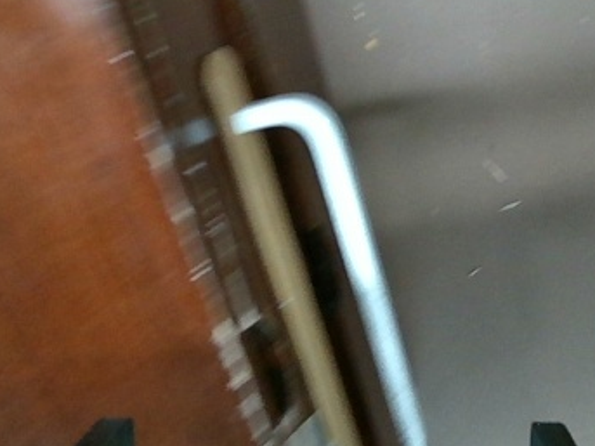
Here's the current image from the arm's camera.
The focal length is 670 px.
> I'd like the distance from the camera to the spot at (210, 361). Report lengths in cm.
20.3
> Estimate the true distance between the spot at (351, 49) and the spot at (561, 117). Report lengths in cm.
12.3
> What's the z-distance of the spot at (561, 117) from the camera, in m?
0.357
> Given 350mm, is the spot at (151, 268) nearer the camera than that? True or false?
true
